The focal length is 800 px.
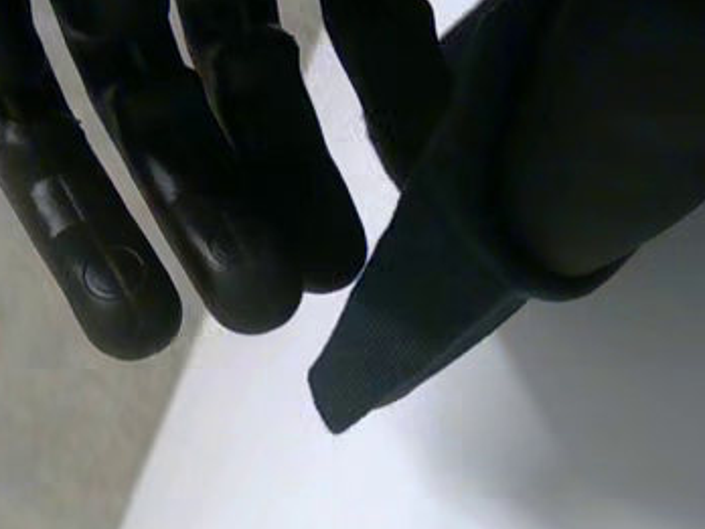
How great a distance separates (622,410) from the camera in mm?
196

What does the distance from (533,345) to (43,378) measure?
427 mm

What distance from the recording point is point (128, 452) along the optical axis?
587mm

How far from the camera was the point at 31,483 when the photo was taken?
22.10 inches

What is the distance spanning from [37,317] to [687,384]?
47.5 centimetres

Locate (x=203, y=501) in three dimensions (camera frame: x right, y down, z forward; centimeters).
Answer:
(-8.4, 13.4, 43.6)

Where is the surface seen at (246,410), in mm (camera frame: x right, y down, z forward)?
(-59, 81, 433)

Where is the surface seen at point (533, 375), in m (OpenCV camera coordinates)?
(0.053, 0.033, 0.230)

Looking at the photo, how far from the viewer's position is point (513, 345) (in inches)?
9.64

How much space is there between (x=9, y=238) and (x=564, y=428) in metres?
0.445

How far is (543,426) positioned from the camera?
218mm

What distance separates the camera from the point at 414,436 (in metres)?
0.271

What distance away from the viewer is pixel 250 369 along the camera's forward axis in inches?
17.81

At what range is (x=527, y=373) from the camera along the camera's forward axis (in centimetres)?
23.3

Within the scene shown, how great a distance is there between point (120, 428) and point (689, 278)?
1.569ft

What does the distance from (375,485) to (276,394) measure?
0.129m

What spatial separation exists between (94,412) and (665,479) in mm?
479

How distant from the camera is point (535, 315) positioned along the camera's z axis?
242 millimetres
